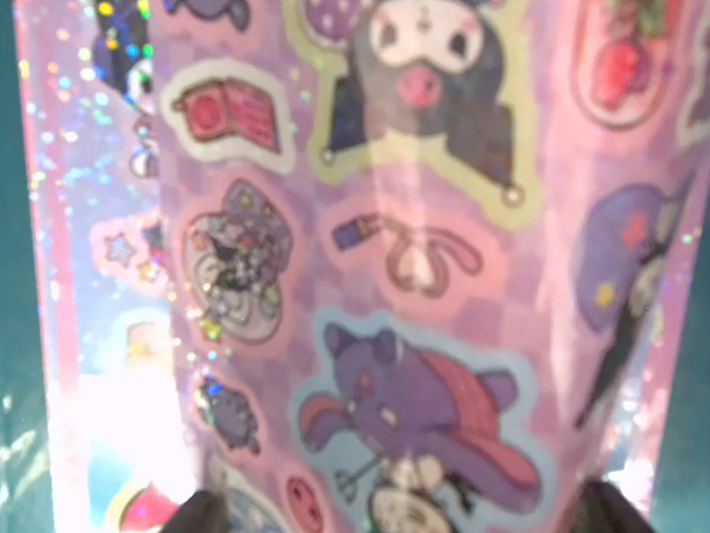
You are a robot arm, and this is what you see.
Tell me the distance between the camera and pixel (100,311). I need it in inches.
3.6in
Depth of pixel (144,245) from the viewer (inches)?
3.5in
How far does the camera sit from pixel (106,116) (inches)?
3.2in
